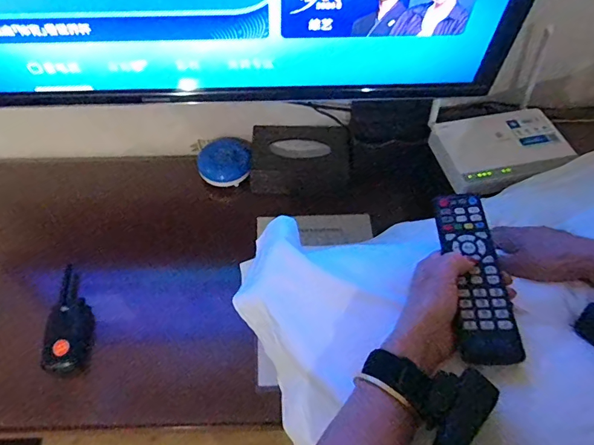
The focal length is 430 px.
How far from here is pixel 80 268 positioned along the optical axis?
2.820ft

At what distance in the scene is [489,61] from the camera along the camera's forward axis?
59.5 centimetres

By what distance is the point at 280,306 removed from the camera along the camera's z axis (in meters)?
0.475

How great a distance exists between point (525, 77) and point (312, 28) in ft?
1.438

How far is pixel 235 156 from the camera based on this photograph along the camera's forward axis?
0.829m

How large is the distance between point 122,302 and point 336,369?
1.995 feet

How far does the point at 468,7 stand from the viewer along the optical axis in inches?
20.39

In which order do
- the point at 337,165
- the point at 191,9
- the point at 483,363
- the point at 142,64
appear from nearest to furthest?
the point at 483,363, the point at 191,9, the point at 142,64, the point at 337,165

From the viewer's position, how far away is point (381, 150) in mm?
802

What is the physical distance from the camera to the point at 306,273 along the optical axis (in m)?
0.475

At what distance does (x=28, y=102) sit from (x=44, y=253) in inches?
14.25

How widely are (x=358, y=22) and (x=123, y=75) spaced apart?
1.048ft

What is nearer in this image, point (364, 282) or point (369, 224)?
point (364, 282)

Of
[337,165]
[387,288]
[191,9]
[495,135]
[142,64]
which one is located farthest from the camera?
[337,165]

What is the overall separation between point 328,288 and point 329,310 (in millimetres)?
23

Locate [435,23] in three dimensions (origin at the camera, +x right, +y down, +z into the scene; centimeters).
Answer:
(17.1, -24.8, 53.2)

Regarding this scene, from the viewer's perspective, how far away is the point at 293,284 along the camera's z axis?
1.565 ft

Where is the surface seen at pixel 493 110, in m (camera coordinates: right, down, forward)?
(0.365, -0.210, 0.814)

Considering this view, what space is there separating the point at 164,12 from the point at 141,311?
62.2 centimetres

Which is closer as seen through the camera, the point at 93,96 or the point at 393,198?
the point at 93,96

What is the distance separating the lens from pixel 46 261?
848 millimetres

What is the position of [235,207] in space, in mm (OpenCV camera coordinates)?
(-120, -30, 832)

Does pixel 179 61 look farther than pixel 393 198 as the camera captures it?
No
